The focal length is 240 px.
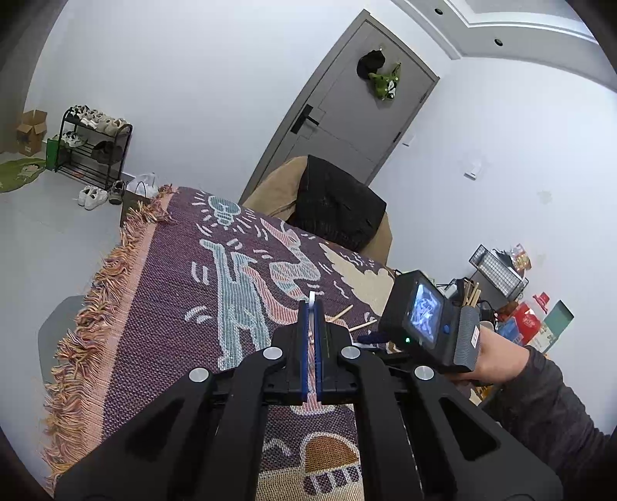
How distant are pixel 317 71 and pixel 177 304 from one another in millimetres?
1695

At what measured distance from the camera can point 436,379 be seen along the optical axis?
62 millimetres

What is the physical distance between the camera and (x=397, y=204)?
1570 millimetres

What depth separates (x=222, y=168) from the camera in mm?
1591

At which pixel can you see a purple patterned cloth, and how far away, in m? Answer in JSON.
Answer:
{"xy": [174, 278], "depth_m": 0.260}

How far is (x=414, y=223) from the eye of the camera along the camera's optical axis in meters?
1.384

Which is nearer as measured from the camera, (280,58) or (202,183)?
(280,58)

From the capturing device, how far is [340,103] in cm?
149.6

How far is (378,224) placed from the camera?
77.1 cm

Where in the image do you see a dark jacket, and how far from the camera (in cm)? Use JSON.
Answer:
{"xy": [336, 208], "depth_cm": 69.5}

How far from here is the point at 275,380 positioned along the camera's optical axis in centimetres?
7.0

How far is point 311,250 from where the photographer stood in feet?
1.783

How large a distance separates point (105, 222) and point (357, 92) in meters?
1.917

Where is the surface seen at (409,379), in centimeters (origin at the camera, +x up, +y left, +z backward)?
(-4.6, -3.5, -6.7)

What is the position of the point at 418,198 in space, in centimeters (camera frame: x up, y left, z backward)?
(31.7, -71.9, -141.1)

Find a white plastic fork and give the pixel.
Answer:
(311, 298)

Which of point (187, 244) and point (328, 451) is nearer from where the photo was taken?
point (328, 451)

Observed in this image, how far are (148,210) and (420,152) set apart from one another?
171.6 cm

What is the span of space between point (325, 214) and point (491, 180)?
99.9 cm

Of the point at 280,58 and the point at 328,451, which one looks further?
the point at 280,58
